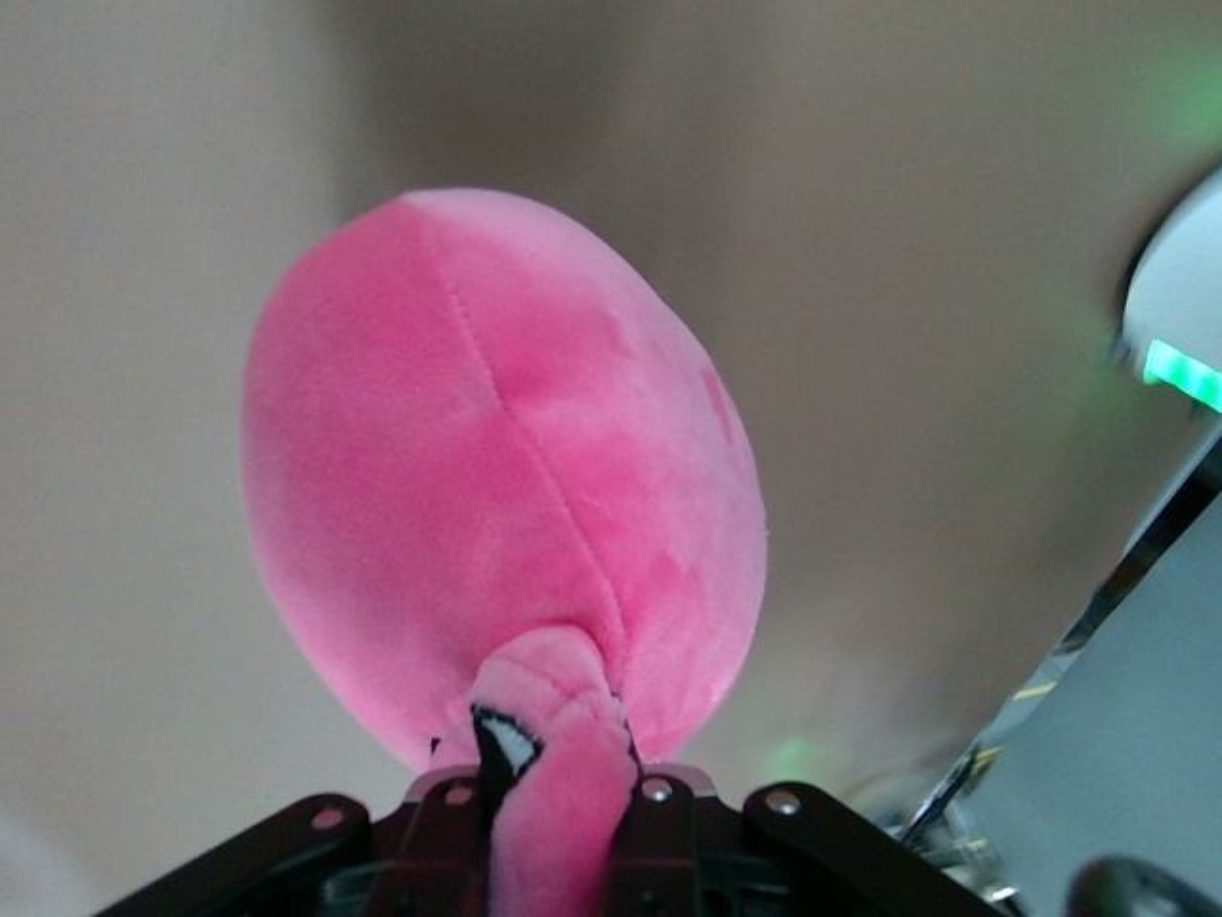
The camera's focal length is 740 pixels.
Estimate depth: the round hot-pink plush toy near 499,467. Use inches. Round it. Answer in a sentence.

Measured from the camera, the round hot-pink plush toy near 499,467 is 6 inches away.

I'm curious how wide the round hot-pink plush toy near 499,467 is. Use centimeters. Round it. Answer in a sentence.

The width across the round hot-pink plush toy near 499,467 works out to 11 centimeters.

